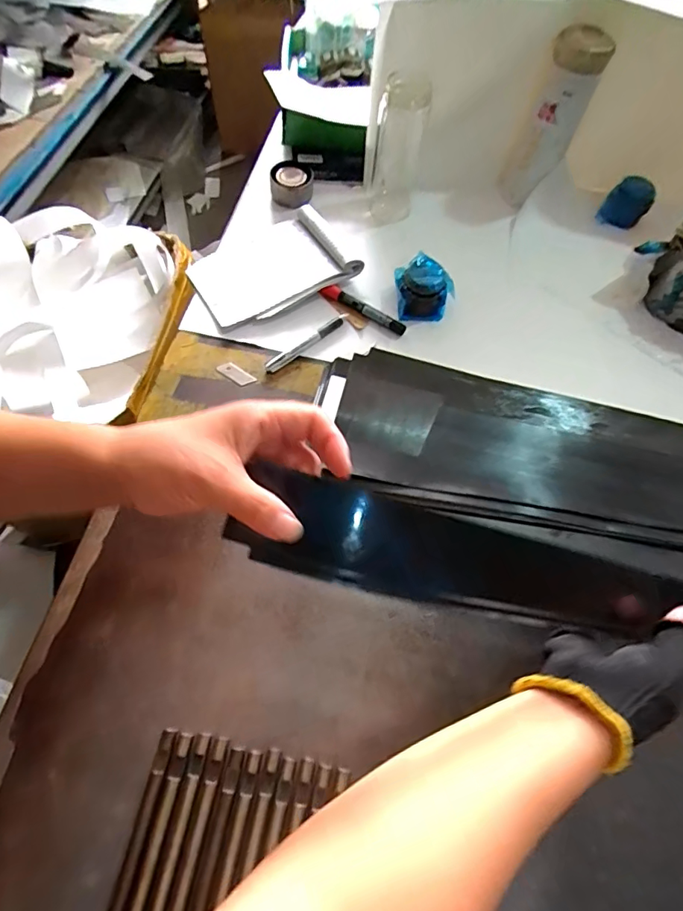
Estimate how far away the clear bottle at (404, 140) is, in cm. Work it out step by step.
Endpoints: (410, 76), (381, 224)
Actual size: about 20.5 cm
Apparent size = sqrt((410 - 381)^2 + (224 - 76)^2) = 151 px
Focal length: about 480 px
Depth = focal length * actual size / apparent size = 480 * 20.5 / 151 = 65.2 cm
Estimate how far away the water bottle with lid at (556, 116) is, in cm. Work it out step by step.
Endpoints: (595, 25), (508, 205)
Actual size: about 27.5 cm
Apparent size = sqrt((595 - 508)^2 + (205 - 25)^2) = 200 px
Depth = focal length * actual size / apparent size = 480 * 27.5 / 200 = 66.0 cm
